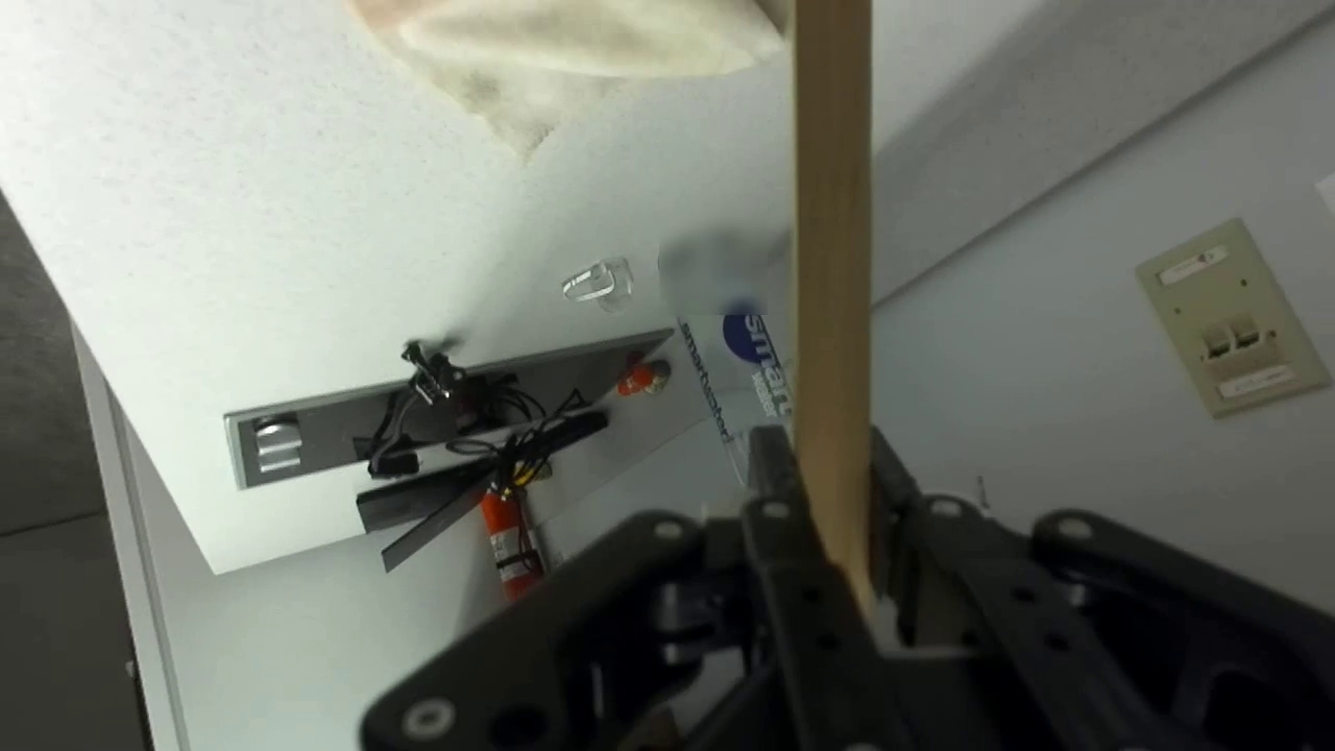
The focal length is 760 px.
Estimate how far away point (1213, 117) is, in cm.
48.4
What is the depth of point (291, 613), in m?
1.440
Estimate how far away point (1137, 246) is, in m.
0.539
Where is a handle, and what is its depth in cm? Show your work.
Position in the image: (830, 261)
Edges: (796, 314), (869, 313)
Apparent size = √((869 − 796)² + (314 − 313)²) = 73 px
Actual size ≈ 1.3 cm
Depth = focal length × actual size ÷ apparent size = 760 × 1.3 ÷ 73 = 13.5 cm
